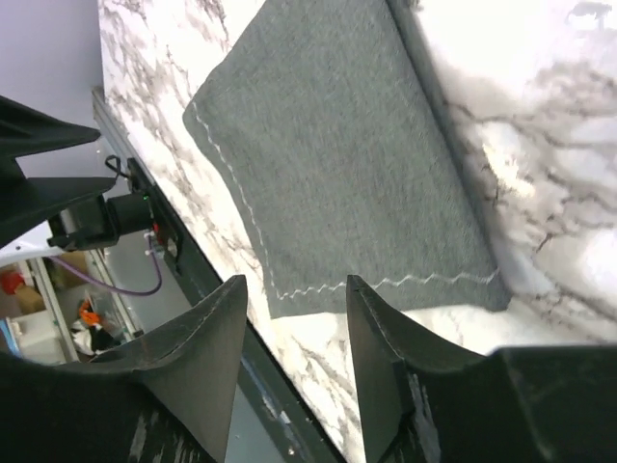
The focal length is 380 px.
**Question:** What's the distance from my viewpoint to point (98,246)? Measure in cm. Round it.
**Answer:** 56

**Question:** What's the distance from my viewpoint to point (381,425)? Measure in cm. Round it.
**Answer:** 8

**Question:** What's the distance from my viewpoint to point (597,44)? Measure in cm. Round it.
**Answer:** 15

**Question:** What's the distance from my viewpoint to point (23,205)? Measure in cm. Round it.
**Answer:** 27

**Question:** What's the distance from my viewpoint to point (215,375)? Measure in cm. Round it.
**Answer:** 10

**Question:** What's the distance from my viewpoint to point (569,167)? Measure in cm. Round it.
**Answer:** 17

